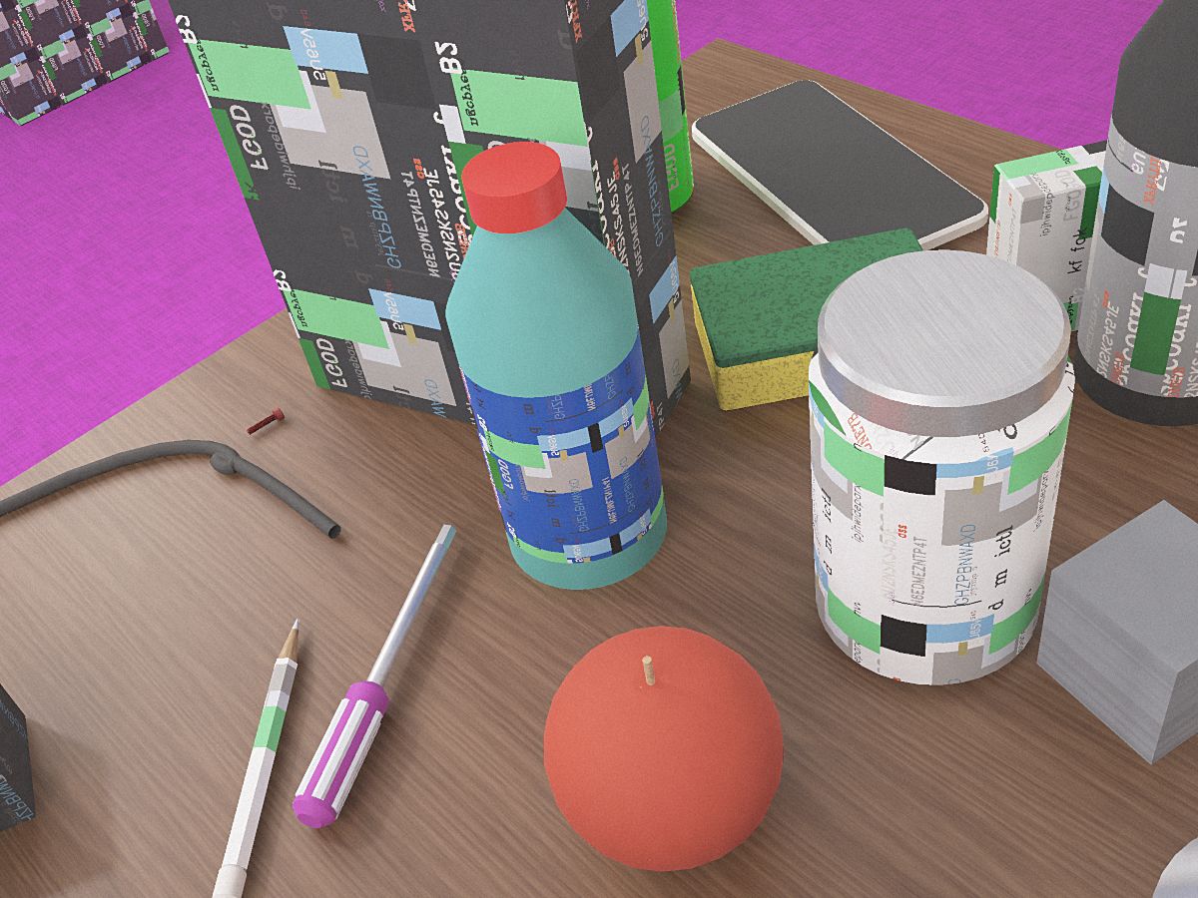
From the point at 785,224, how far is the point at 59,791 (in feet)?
1.305

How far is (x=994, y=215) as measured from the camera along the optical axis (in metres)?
0.518

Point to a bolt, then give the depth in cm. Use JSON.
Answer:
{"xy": [271, 418], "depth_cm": 56.4}

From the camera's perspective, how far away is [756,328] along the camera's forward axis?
520mm

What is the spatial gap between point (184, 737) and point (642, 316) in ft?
0.734

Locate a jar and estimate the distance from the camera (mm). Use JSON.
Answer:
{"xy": [936, 461], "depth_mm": 348}

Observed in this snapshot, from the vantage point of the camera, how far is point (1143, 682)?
37.7 cm

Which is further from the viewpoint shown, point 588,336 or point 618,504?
point 618,504

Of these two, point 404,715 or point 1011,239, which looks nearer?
point 404,715

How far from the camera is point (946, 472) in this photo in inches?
13.76

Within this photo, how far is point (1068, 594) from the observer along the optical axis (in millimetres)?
390

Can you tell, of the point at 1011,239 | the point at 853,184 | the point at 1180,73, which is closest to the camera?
the point at 1180,73

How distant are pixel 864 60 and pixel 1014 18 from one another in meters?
0.260

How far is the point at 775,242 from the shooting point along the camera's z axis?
0.611m

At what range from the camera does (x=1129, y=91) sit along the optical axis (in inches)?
16.65

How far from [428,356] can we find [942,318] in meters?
0.237

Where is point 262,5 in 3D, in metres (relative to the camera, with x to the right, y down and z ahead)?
(-0.114, -0.150, 0.436)

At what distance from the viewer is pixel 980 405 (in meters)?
0.336

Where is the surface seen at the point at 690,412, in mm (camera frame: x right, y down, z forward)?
(38, -15, 535)
